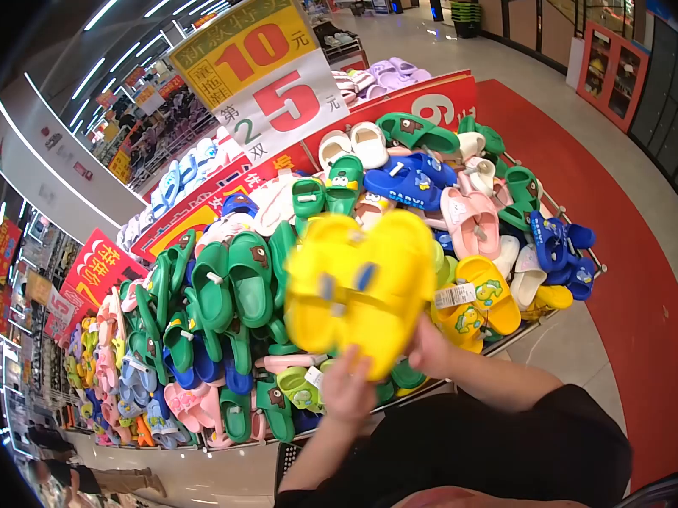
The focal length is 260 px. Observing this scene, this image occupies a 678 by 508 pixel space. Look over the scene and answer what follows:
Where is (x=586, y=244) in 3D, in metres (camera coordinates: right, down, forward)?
(0.735, -0.035, 0.509)

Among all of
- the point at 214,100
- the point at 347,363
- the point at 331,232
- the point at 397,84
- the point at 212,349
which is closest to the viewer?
the point at 347,363

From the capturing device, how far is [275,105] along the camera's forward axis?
0.56m

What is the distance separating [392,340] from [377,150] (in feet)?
1.73

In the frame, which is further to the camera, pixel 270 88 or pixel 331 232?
pixel 270 88

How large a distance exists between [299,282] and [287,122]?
1.459 ft

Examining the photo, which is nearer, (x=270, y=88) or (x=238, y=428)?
(x=270, y=88)

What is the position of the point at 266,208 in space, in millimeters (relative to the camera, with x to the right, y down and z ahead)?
(-204, -128, 701)

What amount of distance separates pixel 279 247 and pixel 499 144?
0.82 metres

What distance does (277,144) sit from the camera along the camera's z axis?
644 mm

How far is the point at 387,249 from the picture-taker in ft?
1.01

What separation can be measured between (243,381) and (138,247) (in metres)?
0.71

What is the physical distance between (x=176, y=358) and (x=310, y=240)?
0.50m

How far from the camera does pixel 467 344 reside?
542 mm

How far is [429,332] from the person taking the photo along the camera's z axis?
1.013 feet

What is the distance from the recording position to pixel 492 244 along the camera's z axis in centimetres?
57.7

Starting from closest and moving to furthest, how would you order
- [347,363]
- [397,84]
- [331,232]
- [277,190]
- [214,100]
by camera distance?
[347,363], [331,232], [214,100], [277,190], [397,84]

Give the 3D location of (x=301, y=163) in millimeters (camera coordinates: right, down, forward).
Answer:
(-131, -305, 831)

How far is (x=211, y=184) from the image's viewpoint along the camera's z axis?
765mm

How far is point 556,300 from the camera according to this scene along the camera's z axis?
478mm

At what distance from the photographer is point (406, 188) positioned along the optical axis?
0.59 metres

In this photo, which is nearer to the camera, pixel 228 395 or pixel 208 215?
pixel 228 395

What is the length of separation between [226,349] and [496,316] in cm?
67.9
